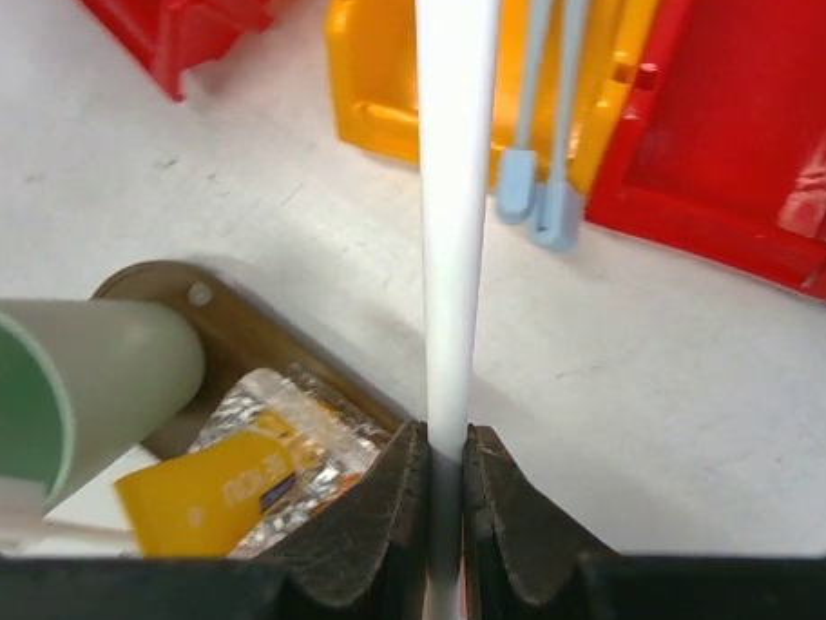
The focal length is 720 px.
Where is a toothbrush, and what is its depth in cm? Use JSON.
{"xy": [459, 191], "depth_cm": 10.5}
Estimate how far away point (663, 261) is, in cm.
35.4
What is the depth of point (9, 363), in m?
0.307
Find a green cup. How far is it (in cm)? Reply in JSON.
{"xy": [9, 399], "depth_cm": 31.0}
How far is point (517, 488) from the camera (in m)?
0.103
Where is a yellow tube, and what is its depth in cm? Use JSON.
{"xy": [227, 490], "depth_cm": 25.2}
